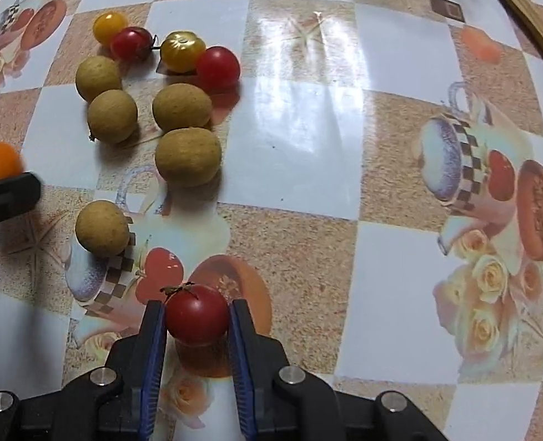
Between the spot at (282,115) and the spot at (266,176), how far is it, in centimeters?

roughly 3.2 cm

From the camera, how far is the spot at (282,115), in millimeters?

I'd estimate 159 mm.

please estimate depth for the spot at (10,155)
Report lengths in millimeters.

124 mm from the camera.

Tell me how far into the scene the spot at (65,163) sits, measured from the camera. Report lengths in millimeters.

I'd estimate 159 mm.

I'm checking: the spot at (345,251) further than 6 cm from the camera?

yep

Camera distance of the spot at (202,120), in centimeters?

It's roughly 14.7 cm from the lens.

